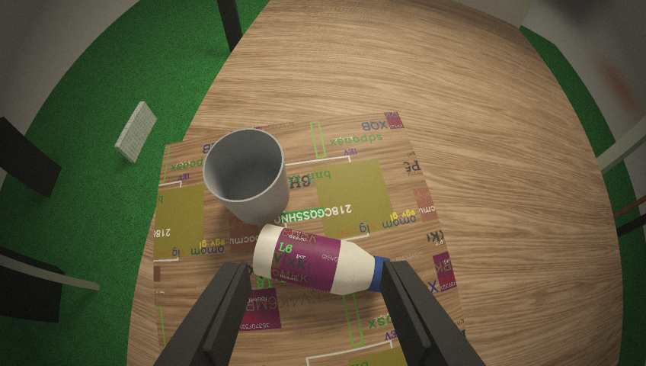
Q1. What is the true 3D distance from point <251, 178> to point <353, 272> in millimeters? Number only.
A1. 139

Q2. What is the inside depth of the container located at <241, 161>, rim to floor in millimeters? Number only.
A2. 59

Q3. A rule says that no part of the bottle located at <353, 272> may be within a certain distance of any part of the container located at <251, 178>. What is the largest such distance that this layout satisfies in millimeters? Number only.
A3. 9

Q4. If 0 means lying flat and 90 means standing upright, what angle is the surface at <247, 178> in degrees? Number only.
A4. 0

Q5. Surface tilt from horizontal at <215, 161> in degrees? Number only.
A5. 88

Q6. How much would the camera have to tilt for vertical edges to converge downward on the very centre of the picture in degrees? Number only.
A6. 26

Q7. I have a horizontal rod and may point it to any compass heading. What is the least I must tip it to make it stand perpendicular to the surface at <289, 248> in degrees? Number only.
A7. 83

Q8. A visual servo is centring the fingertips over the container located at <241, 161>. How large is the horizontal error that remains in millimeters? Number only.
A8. 107

